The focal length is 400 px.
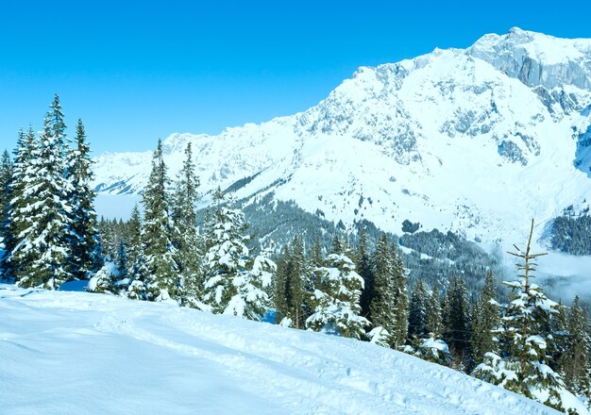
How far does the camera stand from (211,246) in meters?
28.7

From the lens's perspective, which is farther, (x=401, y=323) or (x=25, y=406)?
(x=401, y=323)

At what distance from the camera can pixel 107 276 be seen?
30.3 m

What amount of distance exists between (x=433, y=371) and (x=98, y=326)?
483 inches

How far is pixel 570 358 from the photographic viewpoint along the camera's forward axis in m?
73.9

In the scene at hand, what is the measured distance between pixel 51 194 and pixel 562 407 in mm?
32324

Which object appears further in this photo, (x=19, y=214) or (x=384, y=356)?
(x=19, y=214)

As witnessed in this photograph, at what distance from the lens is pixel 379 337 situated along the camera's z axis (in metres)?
26.6

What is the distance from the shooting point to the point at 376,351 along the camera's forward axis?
15562 mm

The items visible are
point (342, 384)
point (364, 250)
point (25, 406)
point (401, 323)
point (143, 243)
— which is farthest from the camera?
point (364, 250)

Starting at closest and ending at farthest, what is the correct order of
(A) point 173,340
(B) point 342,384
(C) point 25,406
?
(C) point 25,406, (B) point 342,384, (A) point 173,340

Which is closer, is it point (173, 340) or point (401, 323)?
point (173, 340)

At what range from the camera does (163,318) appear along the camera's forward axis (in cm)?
1738

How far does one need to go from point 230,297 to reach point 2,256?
1057 inches

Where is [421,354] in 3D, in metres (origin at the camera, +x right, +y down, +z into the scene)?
(9.13, 10.64, 29.00)

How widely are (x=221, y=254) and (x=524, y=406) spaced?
1950cm

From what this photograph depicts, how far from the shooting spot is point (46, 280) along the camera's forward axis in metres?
28.9

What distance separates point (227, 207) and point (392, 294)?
2801 cm

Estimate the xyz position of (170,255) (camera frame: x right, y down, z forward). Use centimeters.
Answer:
(-962, 367, 3077)

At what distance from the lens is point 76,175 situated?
3553 centimetres

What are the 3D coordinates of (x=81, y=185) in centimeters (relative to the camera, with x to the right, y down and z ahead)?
(-1912, -198, 3578)

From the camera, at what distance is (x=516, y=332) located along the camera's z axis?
19.0m

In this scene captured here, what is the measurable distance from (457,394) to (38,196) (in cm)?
2958
